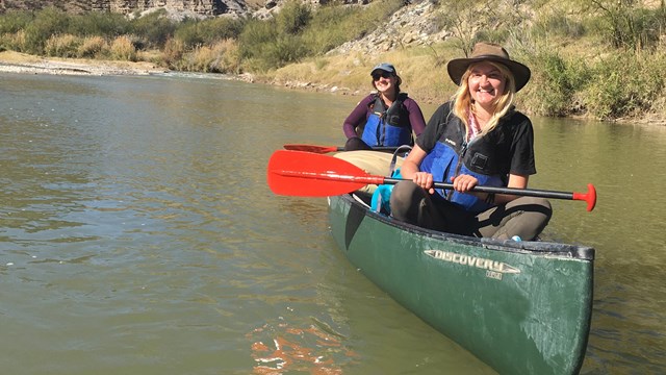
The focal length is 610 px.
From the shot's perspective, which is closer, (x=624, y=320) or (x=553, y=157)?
(x=624, y=320)

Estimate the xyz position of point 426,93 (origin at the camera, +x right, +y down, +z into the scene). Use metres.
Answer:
(3.49, -3.53, 22.75)

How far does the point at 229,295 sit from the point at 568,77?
49.0ft

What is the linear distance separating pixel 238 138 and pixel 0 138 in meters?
3.57

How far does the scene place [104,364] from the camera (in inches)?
111

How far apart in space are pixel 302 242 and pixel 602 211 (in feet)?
10.8

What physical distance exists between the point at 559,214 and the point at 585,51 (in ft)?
45.3

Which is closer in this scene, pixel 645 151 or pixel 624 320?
pixel 624 320

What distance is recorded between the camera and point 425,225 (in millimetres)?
3357

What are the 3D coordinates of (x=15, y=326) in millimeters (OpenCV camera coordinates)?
(-1630, 712, 3115)

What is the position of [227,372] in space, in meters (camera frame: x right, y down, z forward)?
(-0.49, 0.85, 2.81)

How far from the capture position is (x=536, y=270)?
248cm

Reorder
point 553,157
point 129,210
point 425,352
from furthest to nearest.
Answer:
1. point 553,157
2. point 129,210
3. point 425,352

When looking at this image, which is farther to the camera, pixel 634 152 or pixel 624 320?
pixel 634 152

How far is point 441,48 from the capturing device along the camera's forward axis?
25.5 m

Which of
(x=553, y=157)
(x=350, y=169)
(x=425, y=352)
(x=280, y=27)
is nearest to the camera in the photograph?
(x=425, y=352)

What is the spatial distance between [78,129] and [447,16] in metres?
19.5

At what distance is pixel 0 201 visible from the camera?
531cm

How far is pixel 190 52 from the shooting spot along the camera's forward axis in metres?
43.8

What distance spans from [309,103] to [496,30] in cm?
919

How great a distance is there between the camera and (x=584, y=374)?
287cm

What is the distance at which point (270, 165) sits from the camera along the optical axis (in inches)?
168

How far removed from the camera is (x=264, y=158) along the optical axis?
8.40m
